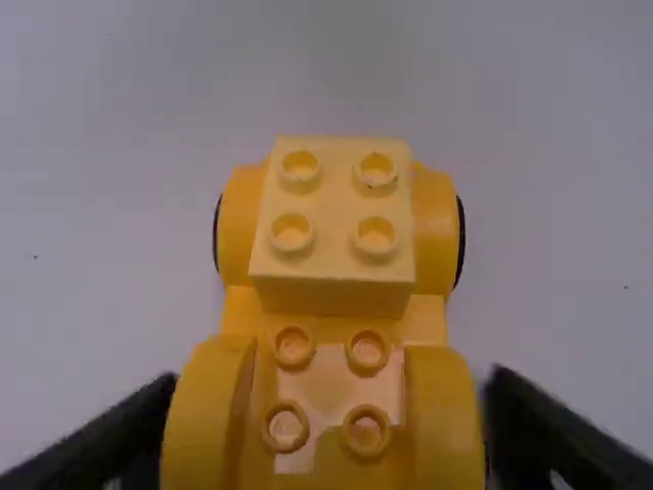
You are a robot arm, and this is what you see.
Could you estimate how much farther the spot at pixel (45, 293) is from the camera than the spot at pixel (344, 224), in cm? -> 3.2cm
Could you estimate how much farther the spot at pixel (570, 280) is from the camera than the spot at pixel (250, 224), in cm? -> 2.0cm
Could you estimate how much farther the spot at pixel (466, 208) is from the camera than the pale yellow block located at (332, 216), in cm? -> 4.4cm
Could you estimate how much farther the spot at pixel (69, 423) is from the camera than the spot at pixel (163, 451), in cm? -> 3.1cm
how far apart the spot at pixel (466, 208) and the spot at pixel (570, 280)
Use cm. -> 3.6cm
